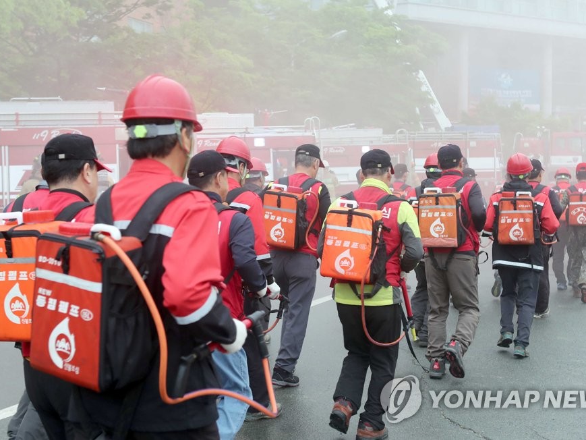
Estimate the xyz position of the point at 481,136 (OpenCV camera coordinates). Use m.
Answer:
(6.89, -3.05, 26.45)

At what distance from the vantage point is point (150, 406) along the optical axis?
2.38 meters

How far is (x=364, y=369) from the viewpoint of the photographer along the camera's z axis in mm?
4938

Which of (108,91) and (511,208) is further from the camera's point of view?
(108,91)

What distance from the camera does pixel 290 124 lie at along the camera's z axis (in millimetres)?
30125

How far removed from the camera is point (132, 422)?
2.38 m

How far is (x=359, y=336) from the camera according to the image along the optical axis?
4891mm

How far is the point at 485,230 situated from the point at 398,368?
1749 millimetres

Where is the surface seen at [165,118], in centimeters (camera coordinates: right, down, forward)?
(-45, -36, 252)

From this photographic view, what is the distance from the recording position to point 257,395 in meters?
5.01

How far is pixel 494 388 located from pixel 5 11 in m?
16.8

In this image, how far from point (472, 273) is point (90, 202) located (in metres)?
4.00

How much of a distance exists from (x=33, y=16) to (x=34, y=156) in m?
7.22

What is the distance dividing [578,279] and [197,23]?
17741mm

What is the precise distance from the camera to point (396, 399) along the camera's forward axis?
225 inches

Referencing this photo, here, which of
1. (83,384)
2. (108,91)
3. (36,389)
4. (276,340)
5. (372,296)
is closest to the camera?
(83,384)

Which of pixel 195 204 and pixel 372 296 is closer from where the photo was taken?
pixel 195 204

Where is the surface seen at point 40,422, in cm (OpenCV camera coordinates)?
(-123, 99, 350)

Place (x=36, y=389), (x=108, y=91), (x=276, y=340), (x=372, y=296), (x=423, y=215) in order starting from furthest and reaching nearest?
(x=108, y=91) → (x=276, y=340) → (x=423, y=215) → (x=372, y=296) → (x=36, y=389)

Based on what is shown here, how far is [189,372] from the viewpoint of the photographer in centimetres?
241

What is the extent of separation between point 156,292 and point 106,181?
11002 mm

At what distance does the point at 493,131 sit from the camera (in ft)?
100

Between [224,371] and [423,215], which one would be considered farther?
[423,215]
